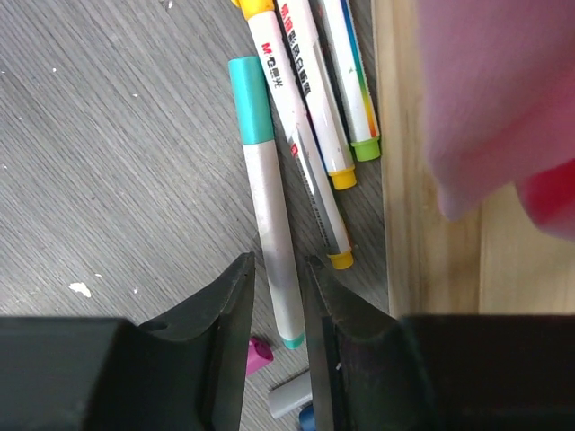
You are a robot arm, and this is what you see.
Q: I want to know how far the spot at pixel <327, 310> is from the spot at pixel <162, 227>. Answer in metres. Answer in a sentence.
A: That's roughly 0.096 metres.
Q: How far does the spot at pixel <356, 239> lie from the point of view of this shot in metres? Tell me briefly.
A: 0.152 metres, roughly.
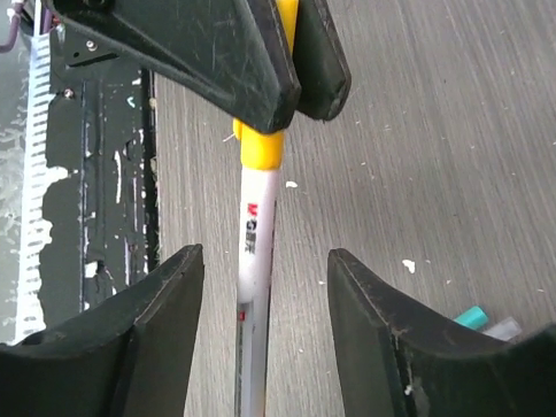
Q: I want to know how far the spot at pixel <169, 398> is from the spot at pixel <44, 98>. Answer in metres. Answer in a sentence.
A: That's roughly 0.428 metres.
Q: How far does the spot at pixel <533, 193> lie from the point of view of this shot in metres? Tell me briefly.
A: 0.307 metres, roughly.
